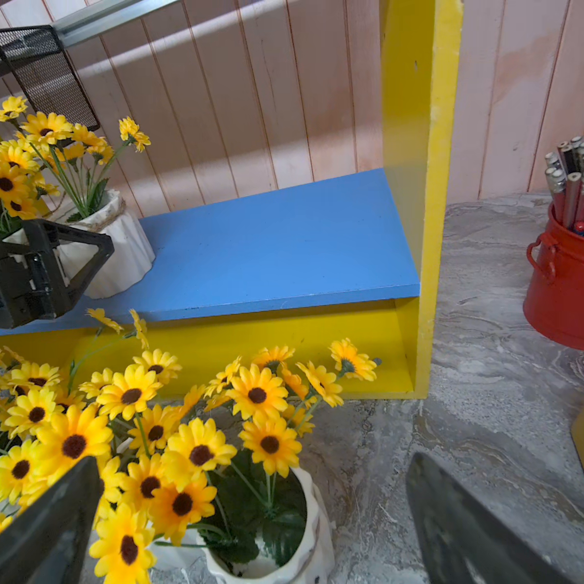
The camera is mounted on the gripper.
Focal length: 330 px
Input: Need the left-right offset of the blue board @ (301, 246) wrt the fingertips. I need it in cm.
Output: The lateral offset of the blue board @ (301, 246) from the gripper fingertips is 4.4 cm to the right.
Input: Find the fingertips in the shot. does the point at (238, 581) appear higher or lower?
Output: The point at (238, 581) is lower in the shot.
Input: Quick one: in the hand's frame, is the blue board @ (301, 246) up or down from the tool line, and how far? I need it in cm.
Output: The up/down move of the end effector in its own frame that lines it up with the blue board @ (301, 246) is 2.4 cm down.
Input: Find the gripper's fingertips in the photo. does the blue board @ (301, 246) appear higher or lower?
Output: The blue board @ (301, 246) is higher in the photo.
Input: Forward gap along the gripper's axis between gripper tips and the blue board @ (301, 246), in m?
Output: For the fingertips to be even with the blue board @ (301, 246), the arm must advance 0.250 m.
